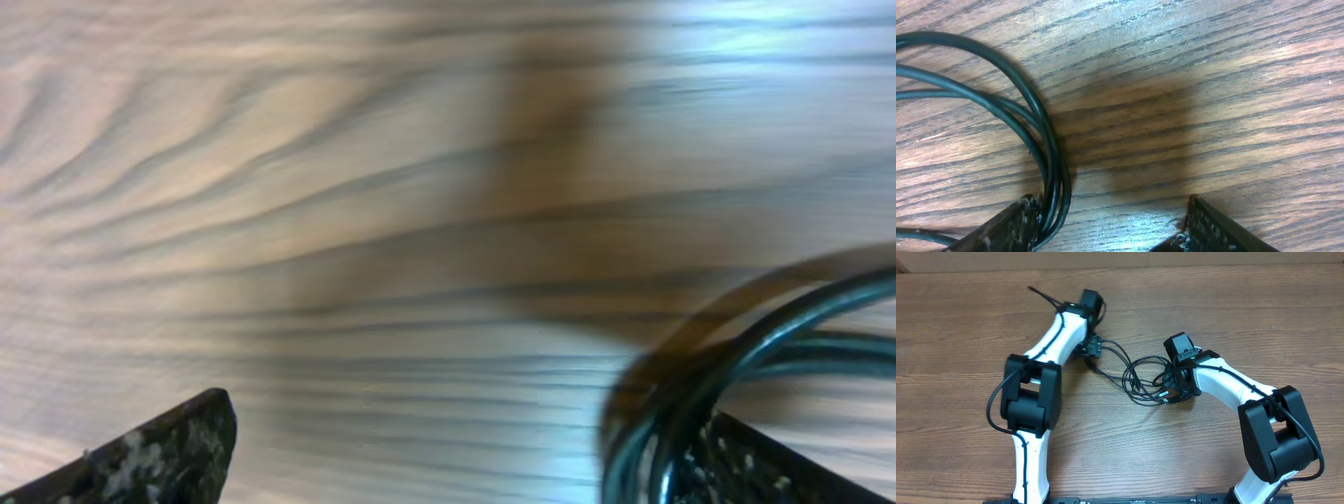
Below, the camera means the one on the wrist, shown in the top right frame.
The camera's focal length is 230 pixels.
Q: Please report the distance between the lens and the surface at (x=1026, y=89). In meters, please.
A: 0.089 meters.
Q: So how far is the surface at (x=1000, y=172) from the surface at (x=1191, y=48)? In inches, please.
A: 3.7 inches.
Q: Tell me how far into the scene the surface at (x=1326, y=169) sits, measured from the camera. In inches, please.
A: 3.6 inches.
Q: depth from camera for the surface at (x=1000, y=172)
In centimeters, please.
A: 9.8 centimeters.
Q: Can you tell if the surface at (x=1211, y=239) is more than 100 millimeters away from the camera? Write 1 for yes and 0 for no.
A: 0
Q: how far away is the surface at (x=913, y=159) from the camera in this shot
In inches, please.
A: 3.9 inches.
